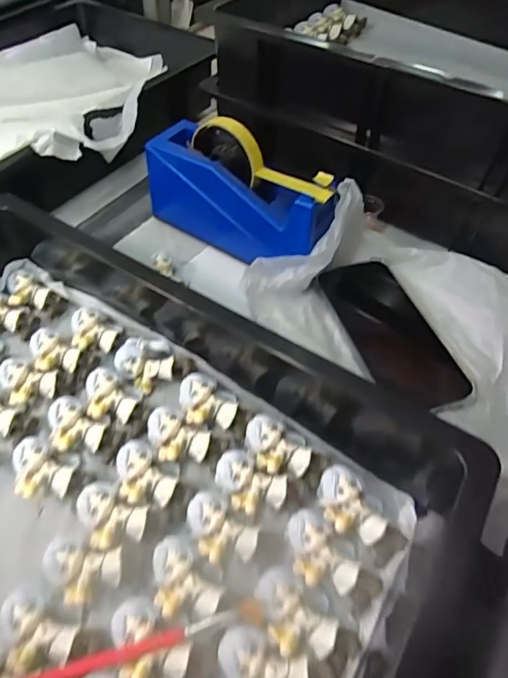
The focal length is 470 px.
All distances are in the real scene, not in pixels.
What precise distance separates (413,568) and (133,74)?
74.4cm

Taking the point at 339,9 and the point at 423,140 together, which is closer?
the point at 423,140

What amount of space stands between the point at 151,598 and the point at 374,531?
0.484 ft

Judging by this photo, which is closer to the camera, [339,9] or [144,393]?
[144,393]

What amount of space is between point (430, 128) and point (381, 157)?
55 millimetres

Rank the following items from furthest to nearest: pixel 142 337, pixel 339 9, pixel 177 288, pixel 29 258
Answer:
pixel 339 9 → pixel 29 258 → pixel 142 337 → pixel 177 288

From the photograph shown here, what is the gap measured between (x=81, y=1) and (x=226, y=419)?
70.0cm

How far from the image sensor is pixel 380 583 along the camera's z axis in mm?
311

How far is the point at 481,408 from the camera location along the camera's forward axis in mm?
408

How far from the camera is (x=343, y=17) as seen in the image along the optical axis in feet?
2.074

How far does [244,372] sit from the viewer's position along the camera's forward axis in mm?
397

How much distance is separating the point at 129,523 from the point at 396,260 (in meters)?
0.347

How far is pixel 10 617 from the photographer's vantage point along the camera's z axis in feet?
0.928

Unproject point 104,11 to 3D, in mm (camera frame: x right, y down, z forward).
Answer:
(-235, -513, 674)

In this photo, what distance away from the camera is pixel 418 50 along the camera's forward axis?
23.66 inches

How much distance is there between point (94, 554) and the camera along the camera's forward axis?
0.311 metres

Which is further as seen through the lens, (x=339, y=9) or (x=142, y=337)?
(x=339, y=9)

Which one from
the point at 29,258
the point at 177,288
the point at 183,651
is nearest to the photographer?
the point at 183,651

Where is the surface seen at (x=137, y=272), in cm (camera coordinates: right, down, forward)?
(-9.3, -5.4, 36.1)

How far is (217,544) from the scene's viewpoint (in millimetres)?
316

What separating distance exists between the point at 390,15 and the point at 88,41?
1.523ft

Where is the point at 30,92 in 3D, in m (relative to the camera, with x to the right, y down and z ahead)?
(-0.321, -0.353, 0.621)

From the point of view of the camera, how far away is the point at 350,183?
1.464 ft
